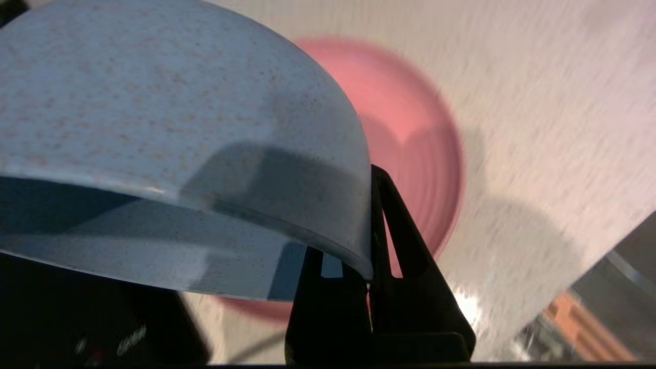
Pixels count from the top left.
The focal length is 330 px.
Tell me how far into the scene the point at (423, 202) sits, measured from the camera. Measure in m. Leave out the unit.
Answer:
0.219
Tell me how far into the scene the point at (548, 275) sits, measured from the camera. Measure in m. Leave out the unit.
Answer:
0.195
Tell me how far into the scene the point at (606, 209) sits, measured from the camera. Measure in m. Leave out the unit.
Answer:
0.201
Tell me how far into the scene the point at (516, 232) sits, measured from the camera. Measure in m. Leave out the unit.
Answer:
0.206
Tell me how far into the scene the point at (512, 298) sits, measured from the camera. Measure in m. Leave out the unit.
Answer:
0.196
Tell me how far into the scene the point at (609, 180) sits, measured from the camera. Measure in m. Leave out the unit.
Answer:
0.206
